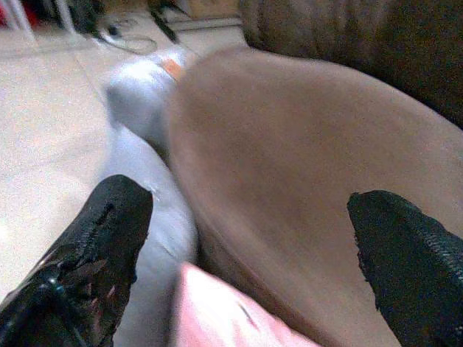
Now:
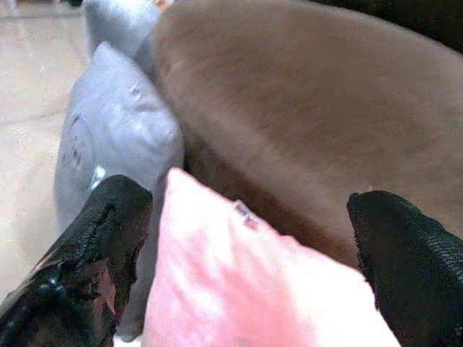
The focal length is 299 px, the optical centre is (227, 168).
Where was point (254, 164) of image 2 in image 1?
[256, 266]
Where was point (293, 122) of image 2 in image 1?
[288, 229]
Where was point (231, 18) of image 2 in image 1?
[235, 105]
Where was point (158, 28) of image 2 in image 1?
[169, 106]
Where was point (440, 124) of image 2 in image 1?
hidden
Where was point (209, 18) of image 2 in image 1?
[215, 105]
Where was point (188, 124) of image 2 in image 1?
[201, 219]
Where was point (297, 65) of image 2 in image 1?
[292, 164]
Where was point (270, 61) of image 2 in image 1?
[269, 160]
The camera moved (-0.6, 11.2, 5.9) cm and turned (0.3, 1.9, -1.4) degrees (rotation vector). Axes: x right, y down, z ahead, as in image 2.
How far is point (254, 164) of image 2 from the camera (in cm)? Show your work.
Same point in image 1: (256, 266)
Lens distortion: small
With the camera's turn undone = (256, 266) rotated by (-0.3, -1.9, 1.4) degrees = (244, 268)
Shift in y = 268 − 164 = 104 px
Pixels from centre = 268 − 168 = 100 px
Depth = (focal length × move down − pixels from centre × move ahead) ÷ shift = (299 × 11.2 − 100 × 5.9) ÷ 104 = (3348.8 − 590) ÷ 104 = 2758.8 ÷ 104 = 26.5 cm
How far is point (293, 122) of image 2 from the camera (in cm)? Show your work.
Same point in image 1: (288, 229)
Lens distortion: small
With the camera's turn undone = (288, 229) rotated by (-0.3, -1.9, 1.4) degrees = (276, 232)
Shift in y = 232 − 122 = 110 px
Pixels from centre = 232 − 168 = 64 px
Depth = (focal length × move down − pixels from centre × move ahead) ÷ shift = (299 × 11.2 − 64 × 5.9) ÷ 110 = (3348.8 − 377.6) ÷ 110 = 2971.2 ÷ 110 = 27.0 cm
